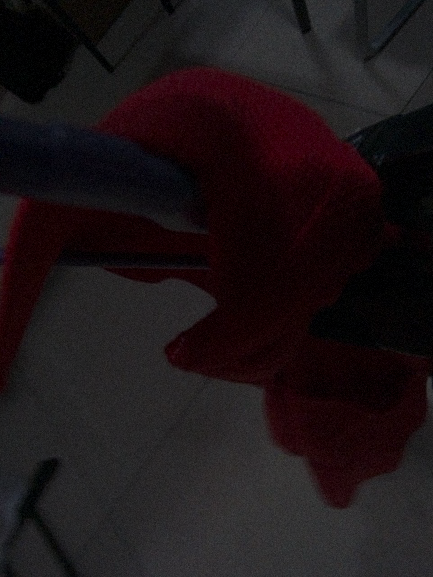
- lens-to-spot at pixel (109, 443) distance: 81.7 cm.
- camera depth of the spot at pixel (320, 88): 86.8 cm.
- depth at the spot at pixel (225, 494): 69.2 cm.
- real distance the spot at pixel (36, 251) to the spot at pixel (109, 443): 86.2 cm.
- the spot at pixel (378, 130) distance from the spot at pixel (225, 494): 75.5 cm.
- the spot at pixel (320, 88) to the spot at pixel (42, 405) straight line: 103.6 cm.
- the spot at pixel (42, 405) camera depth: 91.2 cm.
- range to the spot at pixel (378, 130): 6.2 cm.
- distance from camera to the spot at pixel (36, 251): 5.9 cm.
